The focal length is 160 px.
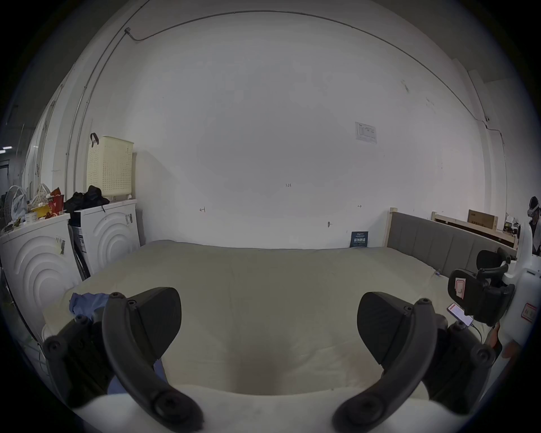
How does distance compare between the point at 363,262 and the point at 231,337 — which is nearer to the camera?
the point at 231,337

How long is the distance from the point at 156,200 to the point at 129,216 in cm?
27.4

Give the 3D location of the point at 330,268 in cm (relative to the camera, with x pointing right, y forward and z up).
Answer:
(33.7, 83.5, -29.0)

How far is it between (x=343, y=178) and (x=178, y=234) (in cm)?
139.9

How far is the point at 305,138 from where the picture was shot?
108.0 centimetres

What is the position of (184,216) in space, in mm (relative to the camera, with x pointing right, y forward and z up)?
(-678, 1146, 4)

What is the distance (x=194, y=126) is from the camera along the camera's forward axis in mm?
1032

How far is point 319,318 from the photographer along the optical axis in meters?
0.461

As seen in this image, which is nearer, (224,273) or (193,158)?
(224,273)

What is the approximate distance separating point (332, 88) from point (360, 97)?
0.279 metres

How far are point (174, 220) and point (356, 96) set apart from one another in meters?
1.888

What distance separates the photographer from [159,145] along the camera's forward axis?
1041mm

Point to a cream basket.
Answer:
(110, 166)

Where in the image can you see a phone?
(459, 313)

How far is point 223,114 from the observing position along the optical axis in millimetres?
1025

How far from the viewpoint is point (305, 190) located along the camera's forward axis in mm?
1144

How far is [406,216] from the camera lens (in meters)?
0.944

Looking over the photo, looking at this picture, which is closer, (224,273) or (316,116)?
(224,273)

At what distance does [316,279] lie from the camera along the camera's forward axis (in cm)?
72.0
